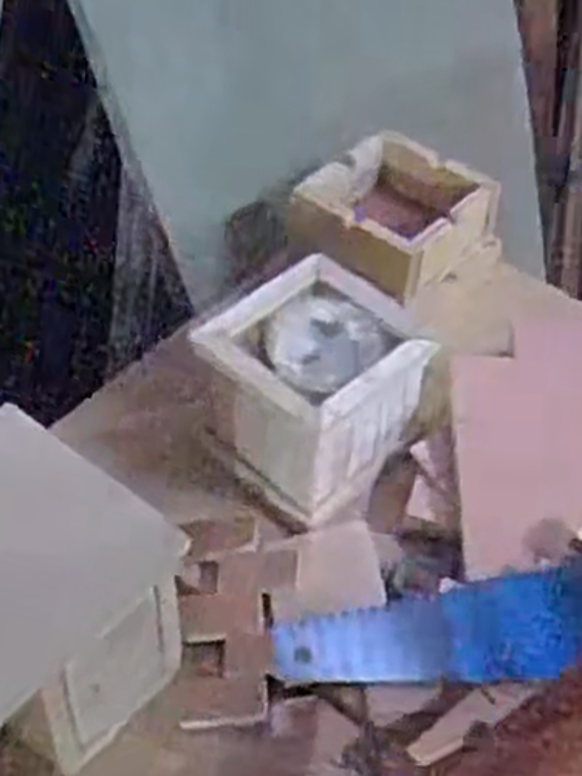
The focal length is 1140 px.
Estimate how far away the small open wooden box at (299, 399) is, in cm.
74.0
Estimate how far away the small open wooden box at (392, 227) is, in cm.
86.5
